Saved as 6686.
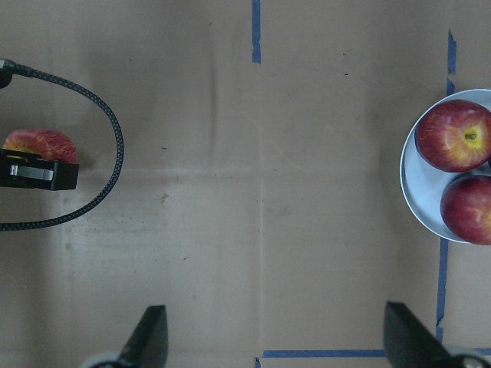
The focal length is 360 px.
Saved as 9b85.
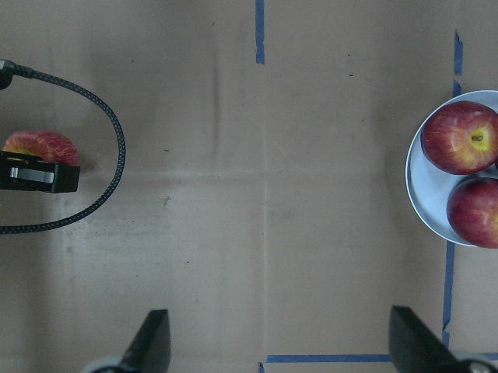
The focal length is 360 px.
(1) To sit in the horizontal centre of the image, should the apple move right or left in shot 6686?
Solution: Left
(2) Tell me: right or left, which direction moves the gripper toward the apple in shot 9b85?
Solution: Right
